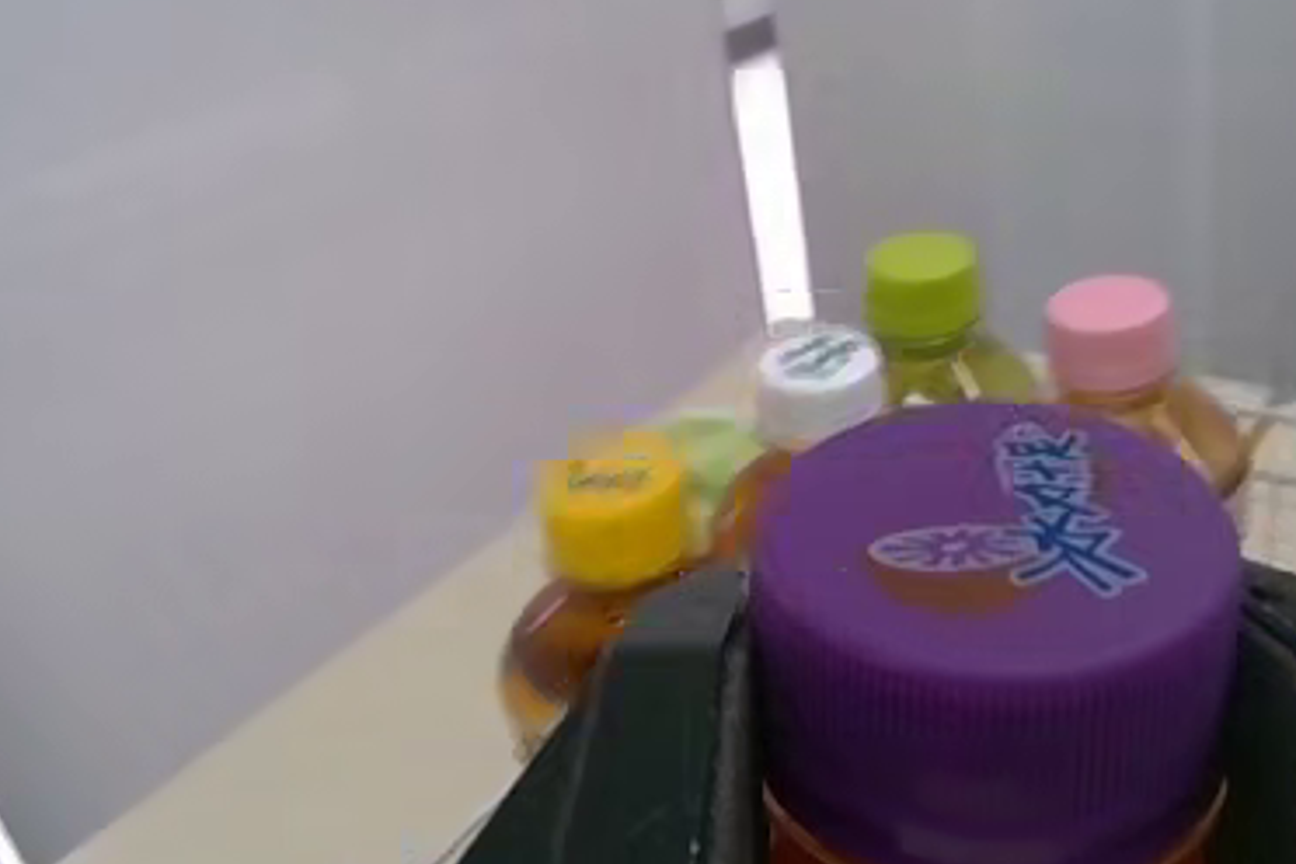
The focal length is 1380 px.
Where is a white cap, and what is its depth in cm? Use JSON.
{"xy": [820, 381], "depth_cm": 31.4}
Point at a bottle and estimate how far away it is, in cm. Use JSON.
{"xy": [998, 590], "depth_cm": 7.9}
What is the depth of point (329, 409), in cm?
82.9
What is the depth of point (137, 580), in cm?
75.2
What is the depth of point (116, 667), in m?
0.75
